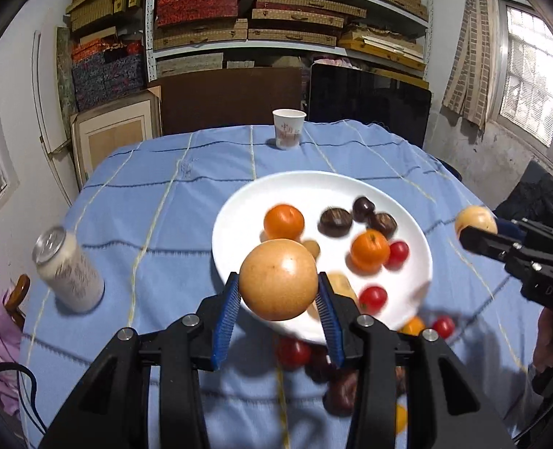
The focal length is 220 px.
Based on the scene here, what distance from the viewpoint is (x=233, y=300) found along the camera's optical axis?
0.099 metres

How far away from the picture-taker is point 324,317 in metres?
0.092

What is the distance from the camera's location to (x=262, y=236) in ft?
0.879

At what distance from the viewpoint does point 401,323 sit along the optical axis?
6.23 inches

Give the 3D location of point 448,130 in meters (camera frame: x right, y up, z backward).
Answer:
(1.279, 0.699, -1.191)

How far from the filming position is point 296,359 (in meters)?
0.153

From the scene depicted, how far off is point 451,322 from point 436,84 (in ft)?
6.080

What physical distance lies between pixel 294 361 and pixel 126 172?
1.552 ft

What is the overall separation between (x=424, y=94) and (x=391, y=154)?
1284 mm

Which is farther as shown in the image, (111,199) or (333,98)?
(333,98)

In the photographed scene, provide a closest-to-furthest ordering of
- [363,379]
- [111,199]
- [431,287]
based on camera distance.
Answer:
1. [363,379]
2. [431,287]
3. [111,199]

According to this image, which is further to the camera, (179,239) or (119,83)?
(119,83)

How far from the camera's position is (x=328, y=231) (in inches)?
10.69

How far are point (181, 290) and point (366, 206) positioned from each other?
25.2 centimetres

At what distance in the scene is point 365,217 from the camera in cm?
28.7

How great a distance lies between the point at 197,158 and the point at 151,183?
11.3 cm

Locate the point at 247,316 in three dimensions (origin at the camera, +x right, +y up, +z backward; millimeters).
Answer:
(-28, -89, -202)

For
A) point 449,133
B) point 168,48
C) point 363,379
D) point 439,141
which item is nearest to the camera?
point 363,379

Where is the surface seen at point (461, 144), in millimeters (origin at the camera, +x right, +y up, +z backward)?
(1318, 572, -1107)

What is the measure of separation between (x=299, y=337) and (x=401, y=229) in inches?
8.16

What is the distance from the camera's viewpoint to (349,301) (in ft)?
0.290

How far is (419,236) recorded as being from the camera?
0.797 ft
